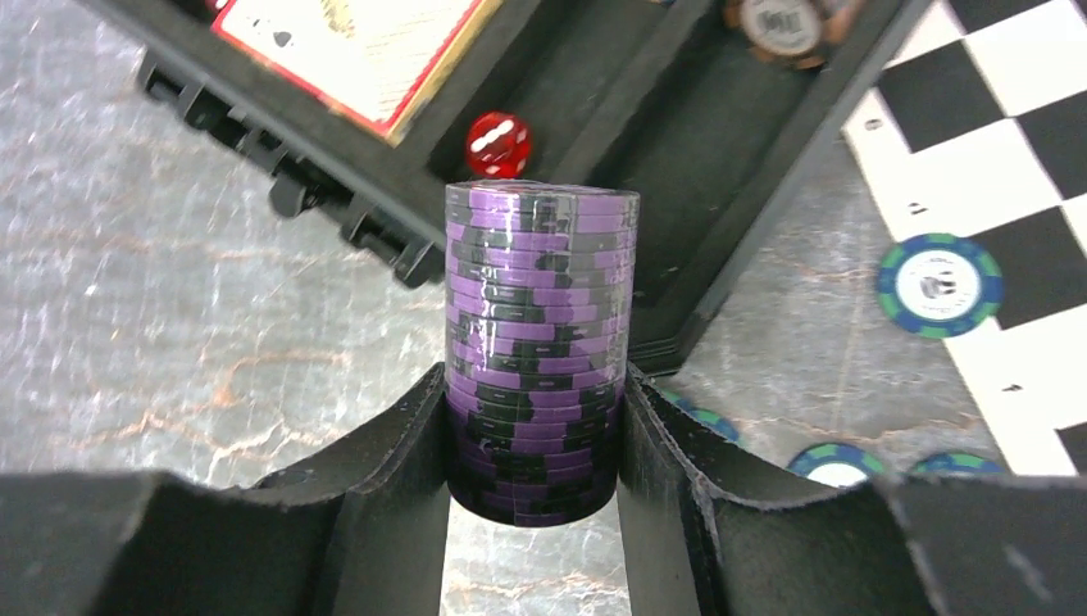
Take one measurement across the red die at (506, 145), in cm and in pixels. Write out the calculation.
Physical span ≈ 2.3 cm
Edge pixels: (467, 145), (531, 145)
Span in the image = 531 − 467 = 64 px
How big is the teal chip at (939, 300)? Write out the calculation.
Physical span ≈ 3.9 cm
Edge pixels: (939, 234), (939, 338)
Span in the image = 338 − 234 = 104 px
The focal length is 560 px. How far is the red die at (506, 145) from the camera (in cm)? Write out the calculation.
Depth = focal length × physical span / span in the image = 560 × 2.3 / 64 = 20.1 cm
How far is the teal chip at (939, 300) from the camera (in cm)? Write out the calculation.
Depth = focal length × physical span / span in the image = 560 × 3.9 / 104 = 21.0 cm
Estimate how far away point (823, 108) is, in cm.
17.0
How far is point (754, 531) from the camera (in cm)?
5.1
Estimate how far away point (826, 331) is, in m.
0.215
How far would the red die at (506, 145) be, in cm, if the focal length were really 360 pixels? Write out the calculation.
Depth = focal length × physical span / span in the image = 360 × 2.3 / 64 = 12.9 cm
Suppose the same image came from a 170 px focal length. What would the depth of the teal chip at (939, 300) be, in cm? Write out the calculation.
Depth = focal length × physical span / span in the image = 170 × 3.9 / 104 = 6.4 cm
